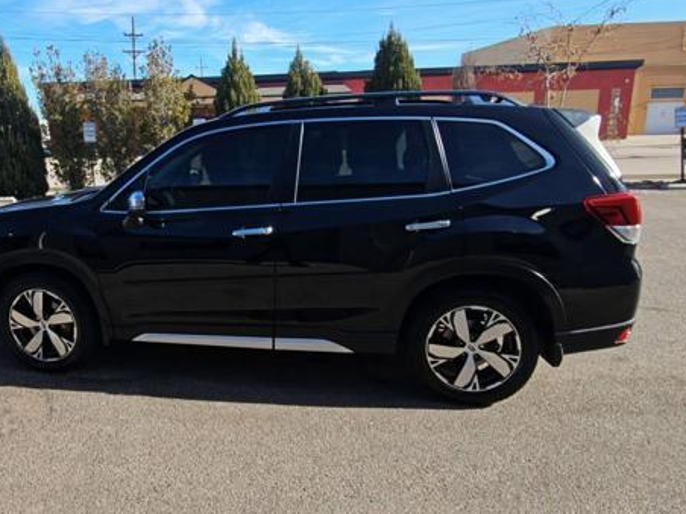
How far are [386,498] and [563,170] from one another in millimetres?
2139

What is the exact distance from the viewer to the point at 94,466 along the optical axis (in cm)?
284

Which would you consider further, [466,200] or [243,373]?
[243,373]

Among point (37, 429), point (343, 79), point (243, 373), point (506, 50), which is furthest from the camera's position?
point (506, 50)

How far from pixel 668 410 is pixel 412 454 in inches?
67.7

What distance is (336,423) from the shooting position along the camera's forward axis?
3.34 metres

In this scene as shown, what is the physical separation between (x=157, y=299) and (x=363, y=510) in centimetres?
191

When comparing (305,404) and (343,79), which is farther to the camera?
(343,79)

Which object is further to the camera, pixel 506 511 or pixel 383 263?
pixel 383 263

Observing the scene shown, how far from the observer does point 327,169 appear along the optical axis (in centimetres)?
347

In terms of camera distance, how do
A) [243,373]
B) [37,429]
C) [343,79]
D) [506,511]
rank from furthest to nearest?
1. [343,79]
2. [243,373]
3. [37,429]
4. [506,511]

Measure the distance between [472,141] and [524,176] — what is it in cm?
37

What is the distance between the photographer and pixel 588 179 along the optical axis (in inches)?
134

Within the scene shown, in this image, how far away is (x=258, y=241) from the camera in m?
3.41

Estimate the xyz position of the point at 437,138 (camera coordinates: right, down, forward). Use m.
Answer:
(0.58, -0.74, 3.46)

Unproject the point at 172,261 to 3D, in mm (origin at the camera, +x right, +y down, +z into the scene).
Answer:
(-1124, 30, 3515)

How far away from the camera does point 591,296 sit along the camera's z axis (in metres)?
3.42

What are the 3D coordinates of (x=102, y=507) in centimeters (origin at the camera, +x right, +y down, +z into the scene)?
(-115, 120, 253)

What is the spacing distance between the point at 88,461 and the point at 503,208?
2762 millimetres

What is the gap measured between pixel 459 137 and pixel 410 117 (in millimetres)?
324

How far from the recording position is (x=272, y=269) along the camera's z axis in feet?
11.3

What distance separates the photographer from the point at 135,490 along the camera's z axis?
2662mm

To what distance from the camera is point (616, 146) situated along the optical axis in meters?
36.8
